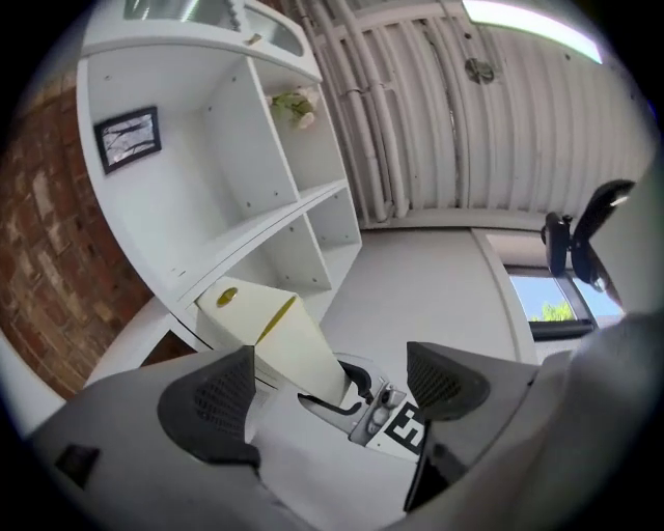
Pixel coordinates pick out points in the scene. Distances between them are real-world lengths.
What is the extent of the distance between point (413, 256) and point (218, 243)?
46.53 inches

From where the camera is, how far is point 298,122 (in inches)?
16.84

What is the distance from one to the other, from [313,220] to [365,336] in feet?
2.063

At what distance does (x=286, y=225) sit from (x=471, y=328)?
0.886 meters

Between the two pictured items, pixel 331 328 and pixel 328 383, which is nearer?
pixel 328 383

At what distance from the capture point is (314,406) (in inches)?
7.74

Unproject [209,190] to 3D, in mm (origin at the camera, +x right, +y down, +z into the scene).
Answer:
(-366, -220, 365)

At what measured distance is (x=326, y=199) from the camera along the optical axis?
66.8 cm

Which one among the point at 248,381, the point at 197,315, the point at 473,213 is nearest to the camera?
the point at 248,381

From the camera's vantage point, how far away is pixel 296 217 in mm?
358

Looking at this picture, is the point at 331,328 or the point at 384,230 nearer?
the point at 331,328

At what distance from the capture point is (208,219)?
1.232ft

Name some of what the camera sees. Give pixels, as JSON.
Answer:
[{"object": "board", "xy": [265, 332]}]

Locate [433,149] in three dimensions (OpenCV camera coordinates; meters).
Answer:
(0.892, -1.039, 1.085)

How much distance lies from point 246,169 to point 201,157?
0.159 meters

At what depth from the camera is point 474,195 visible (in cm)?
114.0

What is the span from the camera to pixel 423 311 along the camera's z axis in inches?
28.79

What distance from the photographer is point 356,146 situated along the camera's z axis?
104.2 cm
